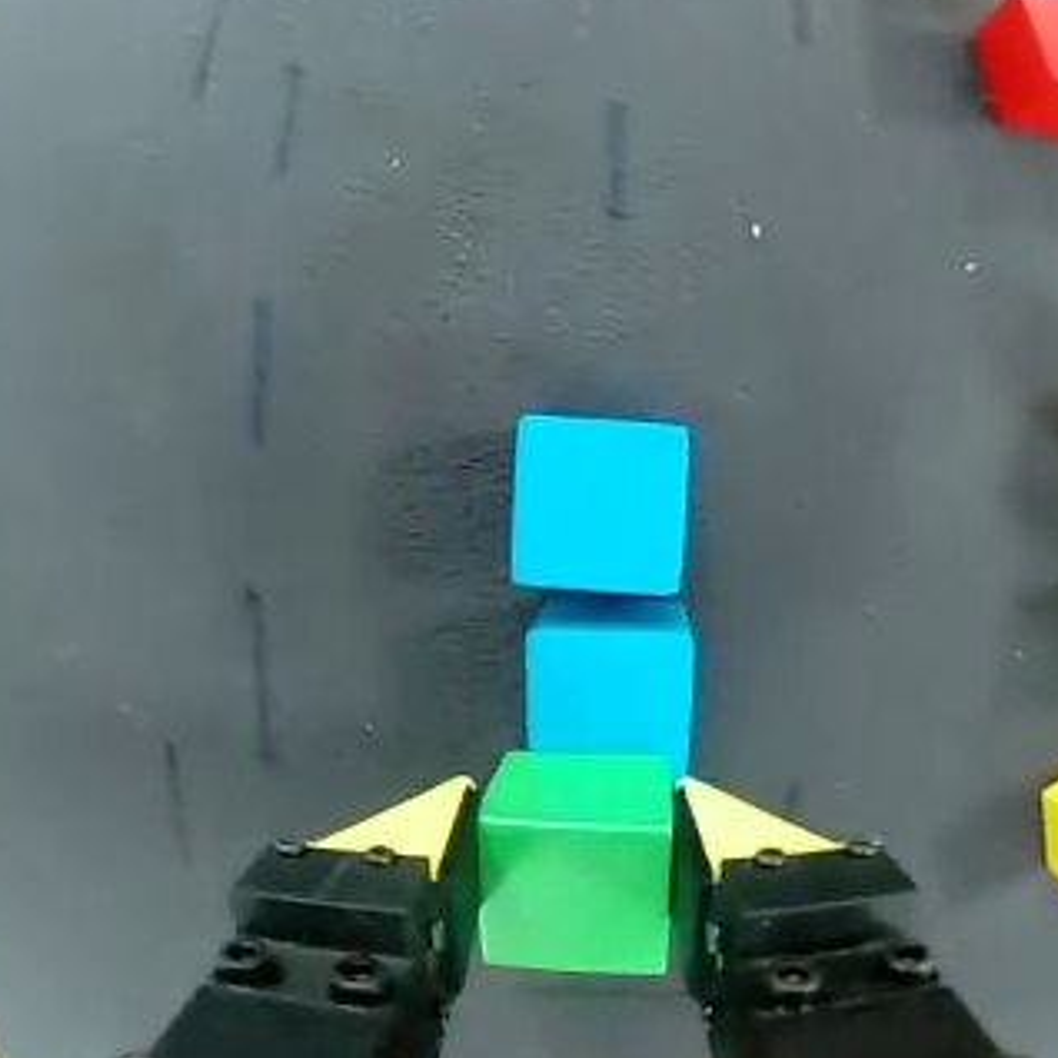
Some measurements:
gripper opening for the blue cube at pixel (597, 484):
0.031 metres.
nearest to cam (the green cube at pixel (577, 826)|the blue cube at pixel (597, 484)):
The green cube.
